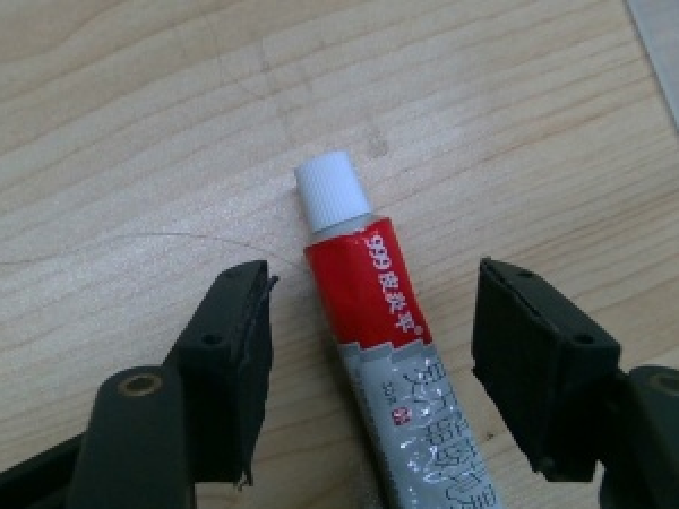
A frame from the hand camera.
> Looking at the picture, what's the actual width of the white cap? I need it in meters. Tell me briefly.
Probably around 0.013 meters.
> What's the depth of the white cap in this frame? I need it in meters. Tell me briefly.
Roughly 0.113 meters.
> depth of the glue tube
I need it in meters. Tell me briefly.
Close to 0.104 meters.
